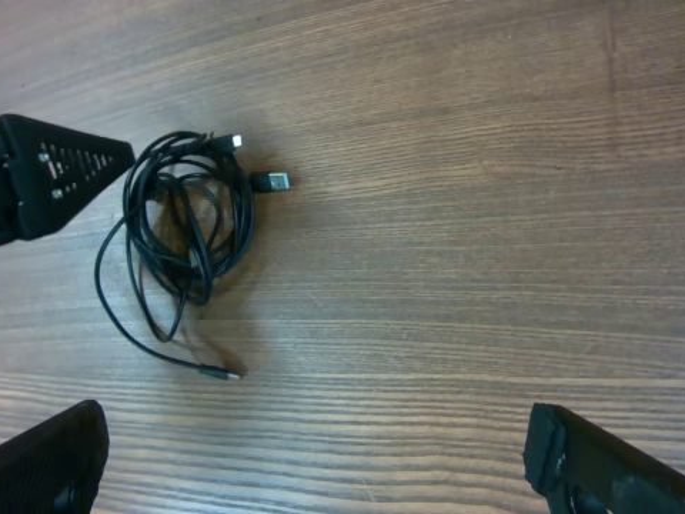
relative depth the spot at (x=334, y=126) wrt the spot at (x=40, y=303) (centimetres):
-6.2
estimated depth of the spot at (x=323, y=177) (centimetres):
33.0
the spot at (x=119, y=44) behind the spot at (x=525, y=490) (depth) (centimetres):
16.7
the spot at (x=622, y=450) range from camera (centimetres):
7.4
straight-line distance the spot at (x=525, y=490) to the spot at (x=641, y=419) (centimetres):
7.1
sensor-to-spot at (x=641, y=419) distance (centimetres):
24.6
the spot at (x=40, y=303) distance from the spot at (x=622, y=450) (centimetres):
44.8
